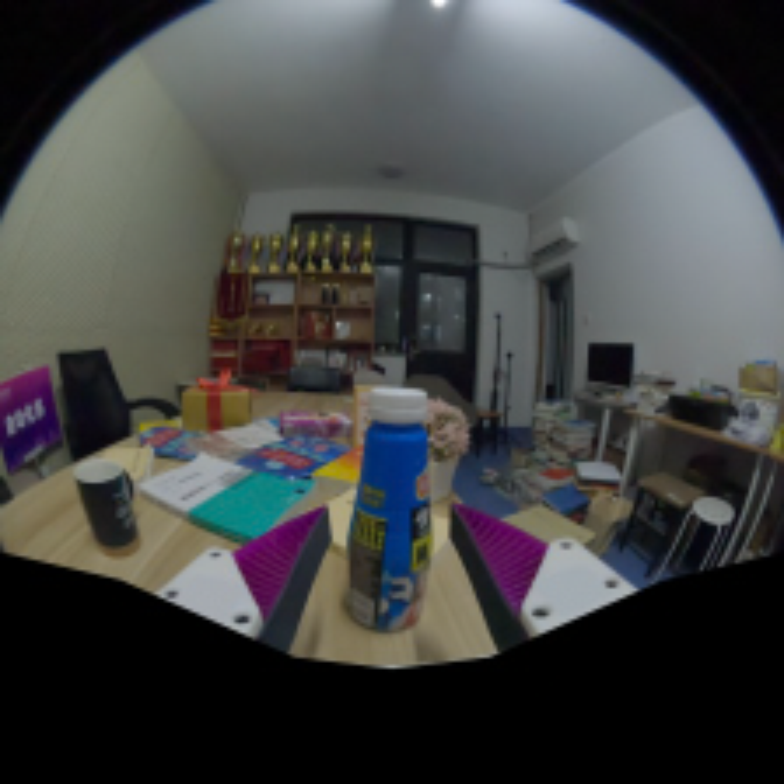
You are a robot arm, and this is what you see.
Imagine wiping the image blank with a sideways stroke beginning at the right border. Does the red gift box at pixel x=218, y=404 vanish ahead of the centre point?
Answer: no
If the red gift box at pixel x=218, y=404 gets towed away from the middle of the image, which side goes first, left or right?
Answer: left
